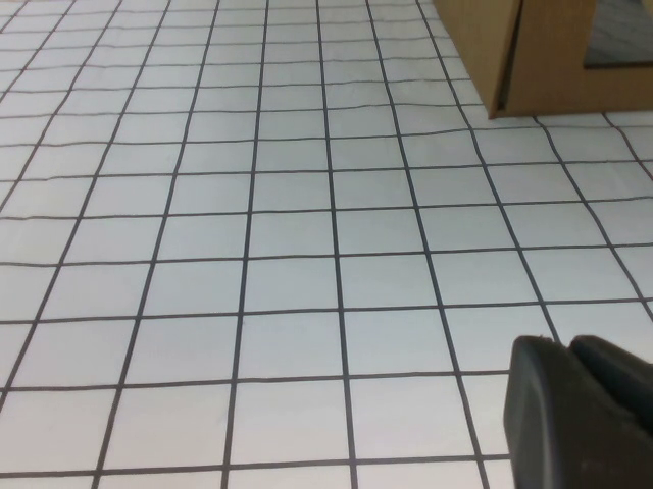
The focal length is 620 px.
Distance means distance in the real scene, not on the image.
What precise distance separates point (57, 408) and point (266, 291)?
10.3 cm

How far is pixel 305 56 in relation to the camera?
49.1 cm

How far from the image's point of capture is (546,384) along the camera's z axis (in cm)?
9.6

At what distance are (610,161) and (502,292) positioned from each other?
141 millimetres

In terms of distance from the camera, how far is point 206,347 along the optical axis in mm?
275

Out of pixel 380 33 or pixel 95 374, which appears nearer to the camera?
pixel 95 374

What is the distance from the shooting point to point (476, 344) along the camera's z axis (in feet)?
0.902

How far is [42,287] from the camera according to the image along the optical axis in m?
0.304

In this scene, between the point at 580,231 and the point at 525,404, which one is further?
the point at 580,231

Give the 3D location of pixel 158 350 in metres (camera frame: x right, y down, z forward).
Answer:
(-0.071, 0.043, 0.274)

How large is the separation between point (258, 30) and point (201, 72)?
88 millimetres

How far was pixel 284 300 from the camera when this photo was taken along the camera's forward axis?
0.970 feet

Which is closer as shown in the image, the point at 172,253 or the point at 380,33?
the point at 172,253

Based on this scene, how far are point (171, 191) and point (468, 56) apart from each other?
0.245 m

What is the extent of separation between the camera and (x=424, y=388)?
0.847ft

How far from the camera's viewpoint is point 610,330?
0.922 feet

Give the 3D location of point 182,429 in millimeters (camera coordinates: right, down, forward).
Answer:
(-54, 70, 245)

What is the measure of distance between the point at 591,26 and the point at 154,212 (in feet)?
0.925

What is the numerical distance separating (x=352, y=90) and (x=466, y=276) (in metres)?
0.200

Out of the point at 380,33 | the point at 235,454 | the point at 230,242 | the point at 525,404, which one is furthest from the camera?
the point at 380,33

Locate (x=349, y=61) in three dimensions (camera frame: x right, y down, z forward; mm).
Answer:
(23, -150, 484)

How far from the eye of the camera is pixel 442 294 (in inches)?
11.72

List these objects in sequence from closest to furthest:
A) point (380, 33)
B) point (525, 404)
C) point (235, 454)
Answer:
point (525, 404)
point (235, 454)
point (380, 33)
